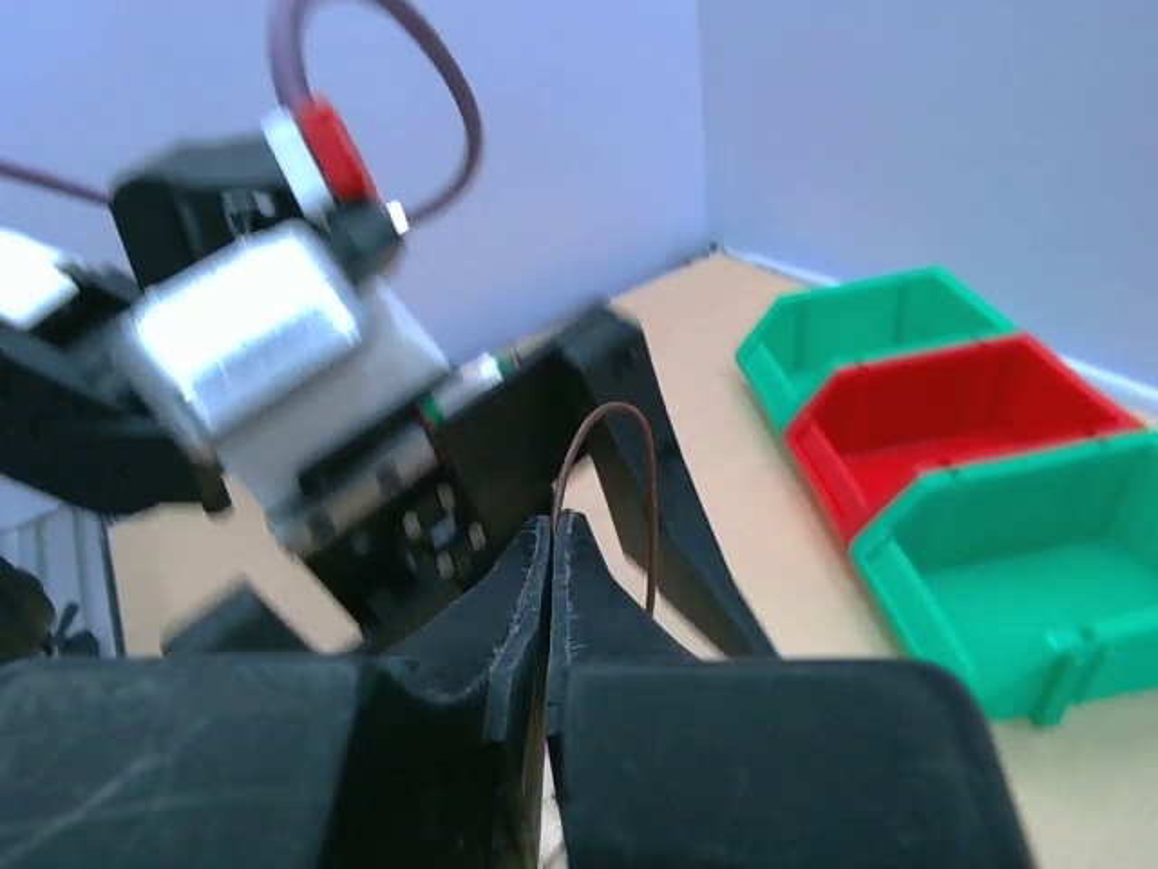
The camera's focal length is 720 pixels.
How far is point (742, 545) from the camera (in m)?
0.493
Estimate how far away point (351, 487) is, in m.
0.180
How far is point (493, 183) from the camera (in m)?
0.728
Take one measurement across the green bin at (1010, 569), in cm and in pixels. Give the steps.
True size: about 13.9 cm
Opposite edges: (998, 460), (1048, 723)
Apparent size = sqrt((1048 - 998)^2 + (723 - 460)^2) = 268 px
